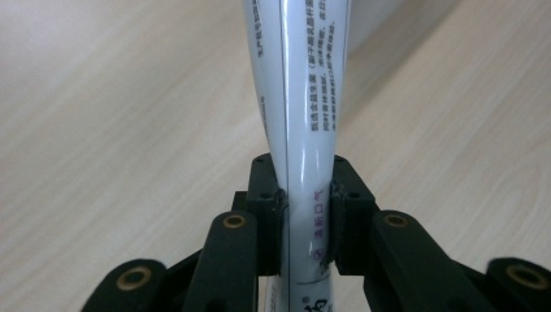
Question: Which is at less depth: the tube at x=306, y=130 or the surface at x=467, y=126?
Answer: Looking at the tube at x=306, y=130 and the surface at x=467, y=126, what sits nearer the lens is the tube at x=306, y=130.

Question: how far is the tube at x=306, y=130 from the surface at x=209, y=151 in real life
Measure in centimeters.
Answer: Straight-line distance, the surface at x=209, y=151 to the tube at x=306, y=130: 12.1 centimetres.

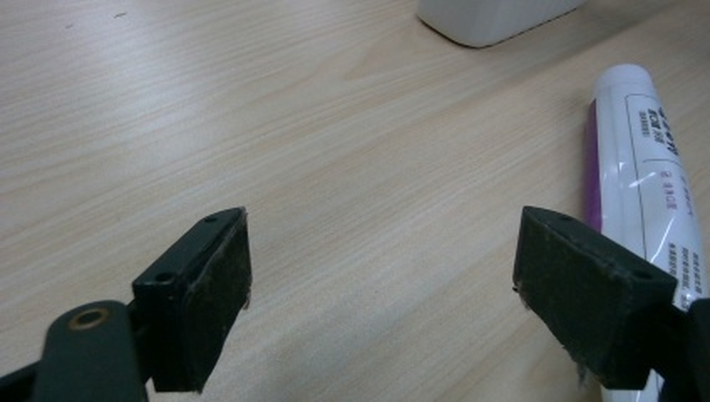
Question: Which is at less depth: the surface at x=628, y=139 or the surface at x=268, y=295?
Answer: Looking at the surface at x=628, y=139 and the surface at x=268, y=295, what sits nearer the lens is the surface at x=268, y=295.

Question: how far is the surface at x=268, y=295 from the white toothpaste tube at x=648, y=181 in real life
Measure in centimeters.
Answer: Straight-line distance, the white toothpaste tube at x=648, y=181 to the surface at x=268, y=295: 15.3 centimetres.

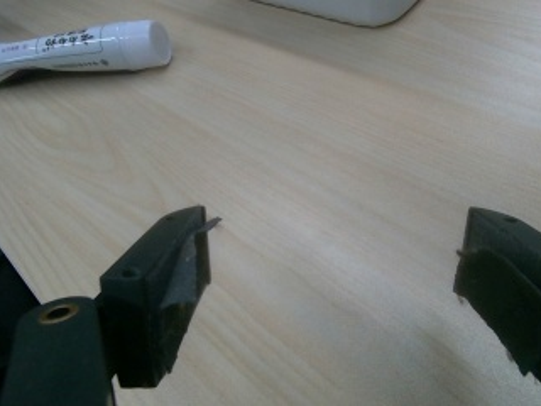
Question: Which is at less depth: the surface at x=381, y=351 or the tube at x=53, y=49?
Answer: Looking at the surface at x=381, y=351 and the tube at x=53, y=49, what sits nearer the lens is the surface at x=381, y=351.

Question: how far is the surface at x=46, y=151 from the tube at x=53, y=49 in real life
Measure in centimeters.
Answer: Straight-line distance, the tube at x=53, y=49 to the surface at x=46, y=151: 6.7 centimetres.

